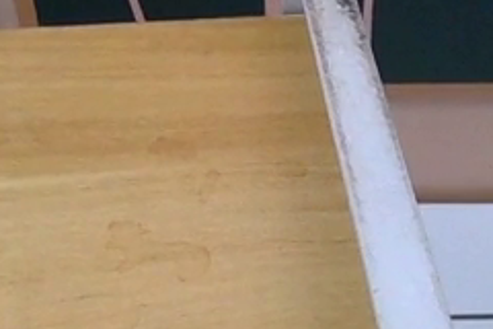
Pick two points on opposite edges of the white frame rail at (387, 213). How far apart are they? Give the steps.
Real size ≈ 1.2 cm
Edge pixels: (354, 222), (418, 205)
Apparent size = √((418 - 354)² + (222 - 205)²) = 66 px
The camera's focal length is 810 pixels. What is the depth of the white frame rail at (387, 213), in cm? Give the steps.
Depth = focal length × real size / apparent size = 810 × 1.2 / 66 = 14.7 cm
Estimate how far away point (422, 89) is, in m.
0.527
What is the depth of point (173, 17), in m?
0.474
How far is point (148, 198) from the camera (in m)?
0.176
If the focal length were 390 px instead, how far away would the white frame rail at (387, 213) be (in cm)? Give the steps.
Depth = focal length × real size / apparent size = 390 × 1.2 / 66 = 7.1 cm
